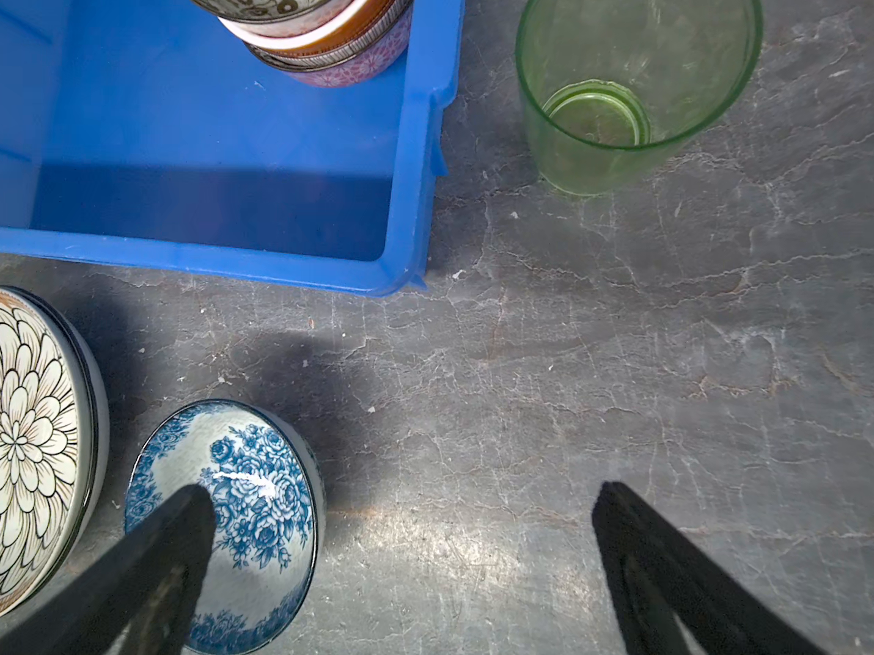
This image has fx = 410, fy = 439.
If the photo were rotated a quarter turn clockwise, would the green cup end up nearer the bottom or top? Bottom
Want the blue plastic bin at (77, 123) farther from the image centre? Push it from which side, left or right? Right
